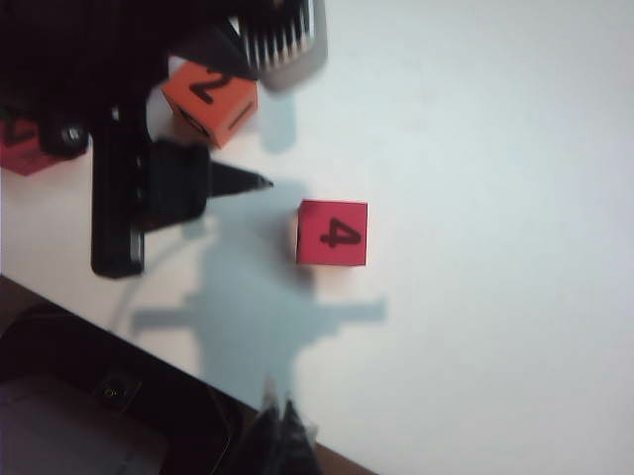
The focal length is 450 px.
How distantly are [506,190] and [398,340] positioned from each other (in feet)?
0.560

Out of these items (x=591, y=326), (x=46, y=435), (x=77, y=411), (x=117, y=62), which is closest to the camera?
(x=117, y=62)

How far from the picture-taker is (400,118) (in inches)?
16.11

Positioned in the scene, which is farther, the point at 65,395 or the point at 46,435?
the point at 65,395

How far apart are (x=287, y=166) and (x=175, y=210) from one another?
227 millimetres

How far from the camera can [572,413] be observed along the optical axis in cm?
40.9

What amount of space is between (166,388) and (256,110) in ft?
2.470

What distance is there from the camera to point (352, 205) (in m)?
0.346

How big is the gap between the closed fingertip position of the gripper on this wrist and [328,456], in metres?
0.318

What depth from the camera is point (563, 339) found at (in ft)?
1.355

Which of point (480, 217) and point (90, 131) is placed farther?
point (480, 217)

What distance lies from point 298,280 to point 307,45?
271mm

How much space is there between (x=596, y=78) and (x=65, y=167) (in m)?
0.490

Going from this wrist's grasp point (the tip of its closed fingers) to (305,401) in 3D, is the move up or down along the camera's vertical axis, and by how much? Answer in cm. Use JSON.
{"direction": "down", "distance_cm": 10.1}

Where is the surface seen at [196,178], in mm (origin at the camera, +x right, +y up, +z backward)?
(-50, 23, -179)

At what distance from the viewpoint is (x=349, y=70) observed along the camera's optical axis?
0.406 meters

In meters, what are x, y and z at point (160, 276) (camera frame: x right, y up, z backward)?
(-0.133, -0.033, -0.371)

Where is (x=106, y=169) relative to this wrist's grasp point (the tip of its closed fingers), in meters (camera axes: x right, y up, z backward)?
(-0.074, 0.063, -0.078)

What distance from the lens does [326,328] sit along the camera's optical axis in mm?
385

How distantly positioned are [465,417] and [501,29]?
0.359 metres

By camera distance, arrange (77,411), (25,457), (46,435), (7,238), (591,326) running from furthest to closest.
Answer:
1. (77,411)
2. (46,435)
3. (25,457)
4. (591,326)
5. (7,238)

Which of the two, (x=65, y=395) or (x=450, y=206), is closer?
(x=450, y=206)

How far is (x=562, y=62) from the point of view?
0.435 meters

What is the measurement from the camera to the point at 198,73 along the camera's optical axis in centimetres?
33.8

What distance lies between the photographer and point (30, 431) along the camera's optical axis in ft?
2.168

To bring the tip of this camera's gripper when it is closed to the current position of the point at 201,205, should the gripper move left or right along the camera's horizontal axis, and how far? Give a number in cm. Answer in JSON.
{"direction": "left", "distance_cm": 3.9}

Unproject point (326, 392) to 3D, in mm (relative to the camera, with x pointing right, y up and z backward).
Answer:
(3, -132, -381)
